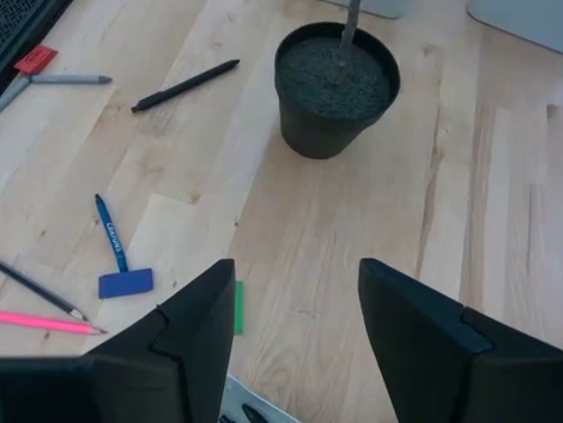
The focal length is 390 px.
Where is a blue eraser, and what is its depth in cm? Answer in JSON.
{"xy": [123, 283], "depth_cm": 36.0}
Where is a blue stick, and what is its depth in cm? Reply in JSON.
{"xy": [115, 243], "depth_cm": 37.1}
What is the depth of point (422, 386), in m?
0.073
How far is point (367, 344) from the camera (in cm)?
36.4
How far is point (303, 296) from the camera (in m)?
0.376
